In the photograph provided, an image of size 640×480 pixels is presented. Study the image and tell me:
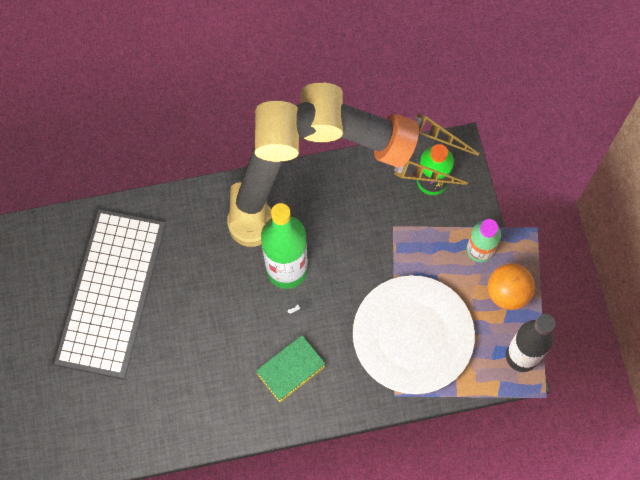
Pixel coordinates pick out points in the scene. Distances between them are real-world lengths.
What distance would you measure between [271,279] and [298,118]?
43.9cm

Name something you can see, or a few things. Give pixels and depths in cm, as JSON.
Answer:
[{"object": "bottle", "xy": [531, 343], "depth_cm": 187.3}, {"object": "plate", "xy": [413, 334], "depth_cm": 204.2}]

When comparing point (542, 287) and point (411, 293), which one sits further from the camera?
point (542, 287)

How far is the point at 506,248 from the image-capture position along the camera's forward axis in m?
2.098

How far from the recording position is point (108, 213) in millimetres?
2110

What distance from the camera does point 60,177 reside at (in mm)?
2858

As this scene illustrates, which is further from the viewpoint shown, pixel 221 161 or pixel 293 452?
pixel 221 161

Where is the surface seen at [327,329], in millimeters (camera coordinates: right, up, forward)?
(14, -161, 2051)

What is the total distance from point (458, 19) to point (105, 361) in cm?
146.5

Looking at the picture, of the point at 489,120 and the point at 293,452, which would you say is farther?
the point at 489,120

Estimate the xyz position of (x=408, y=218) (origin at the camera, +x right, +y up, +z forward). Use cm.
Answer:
(16.5, 4.0, 211.8)

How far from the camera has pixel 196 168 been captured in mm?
2864

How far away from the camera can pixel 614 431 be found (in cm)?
264.5

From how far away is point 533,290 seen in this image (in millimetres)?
2014

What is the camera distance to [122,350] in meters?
2.023

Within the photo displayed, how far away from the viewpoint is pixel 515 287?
1.995m

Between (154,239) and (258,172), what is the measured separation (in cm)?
36.4

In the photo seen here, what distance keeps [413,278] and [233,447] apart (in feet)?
1.446
